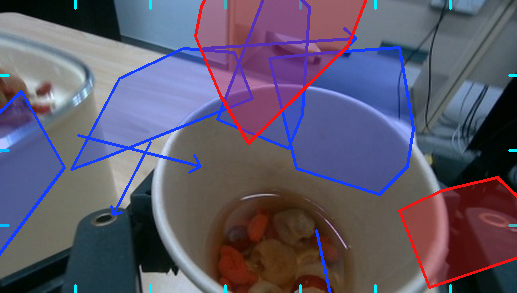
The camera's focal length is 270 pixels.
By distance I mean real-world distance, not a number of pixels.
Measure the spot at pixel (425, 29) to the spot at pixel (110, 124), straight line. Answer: 52.2 inches
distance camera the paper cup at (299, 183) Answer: 4.8 inches
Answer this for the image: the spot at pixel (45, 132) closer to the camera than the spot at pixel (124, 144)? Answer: yes
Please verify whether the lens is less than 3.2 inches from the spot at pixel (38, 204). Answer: no
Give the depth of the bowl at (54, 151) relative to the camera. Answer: 5.1 inches
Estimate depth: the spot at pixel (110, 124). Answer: 12.4 inches
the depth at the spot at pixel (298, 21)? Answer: 52.8 inches
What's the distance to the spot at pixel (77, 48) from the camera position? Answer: 17.9 inches
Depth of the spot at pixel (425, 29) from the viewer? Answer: 45.2 inches
